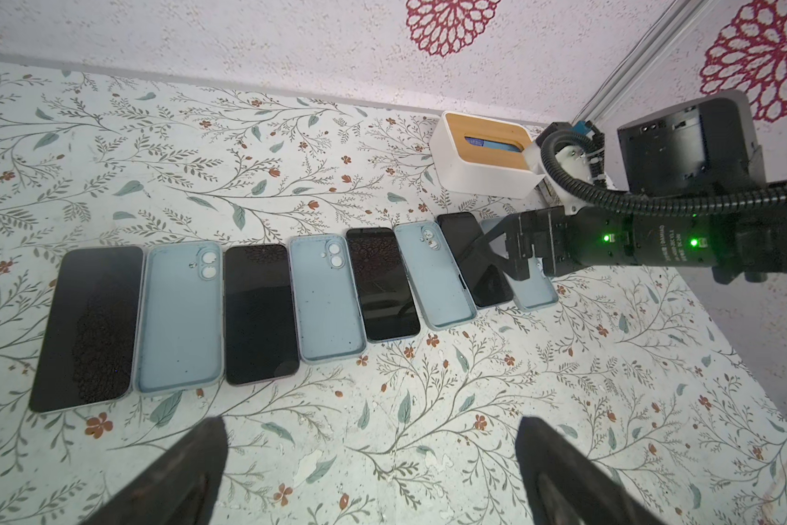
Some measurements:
<question>my fingertips and the grey phone case at (179, 341): how far apart?</question>
<answer>11.4 inches</answer>
<question>What's the depth of the pale blue case at (446, 303) in this frame?</question>
<answer>16.2 inches</answer>
<question>right shift needed to reach the pale blue case at (446, 303)? Return a boolean.</question>
<answer>True</answer>
